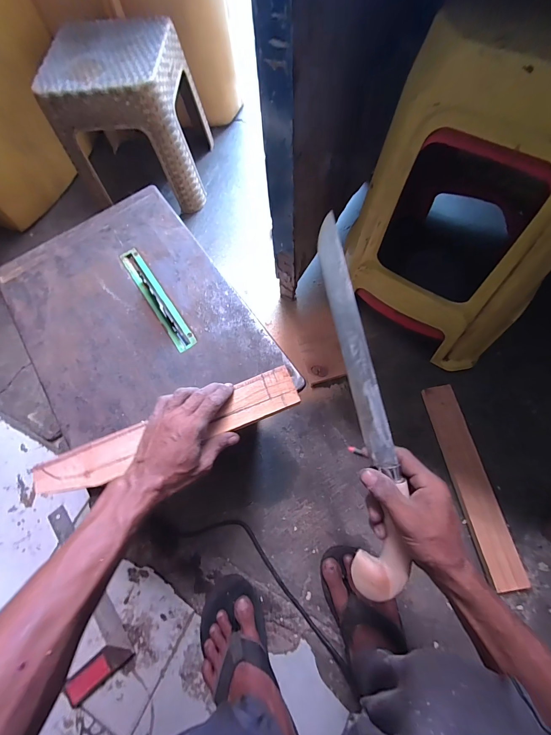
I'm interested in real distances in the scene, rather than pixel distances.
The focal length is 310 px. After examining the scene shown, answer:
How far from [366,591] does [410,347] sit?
19.09 inches

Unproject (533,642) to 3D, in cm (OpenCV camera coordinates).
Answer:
(23.7, 25.3, 28.3)

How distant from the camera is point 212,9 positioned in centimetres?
80.9

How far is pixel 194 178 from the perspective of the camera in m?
0.825

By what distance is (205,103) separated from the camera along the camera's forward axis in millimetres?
947

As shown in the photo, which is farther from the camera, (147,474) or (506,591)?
(506,591)

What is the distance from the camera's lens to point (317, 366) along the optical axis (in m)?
0.685

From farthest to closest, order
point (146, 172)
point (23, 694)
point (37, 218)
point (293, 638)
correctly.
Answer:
point (146, 172), point (37, 218), point (293, 638), point (23, 694)

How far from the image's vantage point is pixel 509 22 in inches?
11.97

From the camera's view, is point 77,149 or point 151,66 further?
point 77,149

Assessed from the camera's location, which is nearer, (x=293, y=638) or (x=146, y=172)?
(x=293, y=638)

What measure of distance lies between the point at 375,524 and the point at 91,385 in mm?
440

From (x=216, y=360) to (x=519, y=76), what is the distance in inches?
18.11

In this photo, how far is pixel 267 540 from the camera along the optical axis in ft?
1.961

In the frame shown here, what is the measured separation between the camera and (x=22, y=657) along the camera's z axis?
222mm

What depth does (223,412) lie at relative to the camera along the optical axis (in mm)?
419

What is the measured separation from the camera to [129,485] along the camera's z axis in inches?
13.20

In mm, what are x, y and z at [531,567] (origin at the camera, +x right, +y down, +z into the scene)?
(467, 365, 561)

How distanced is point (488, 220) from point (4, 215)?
129.0 cm

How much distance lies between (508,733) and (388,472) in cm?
19.6

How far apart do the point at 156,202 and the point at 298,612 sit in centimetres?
80.1

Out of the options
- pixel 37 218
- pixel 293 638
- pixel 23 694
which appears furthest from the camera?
pixel 37 218

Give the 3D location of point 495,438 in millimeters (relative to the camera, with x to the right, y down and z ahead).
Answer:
(451, 146, 631)
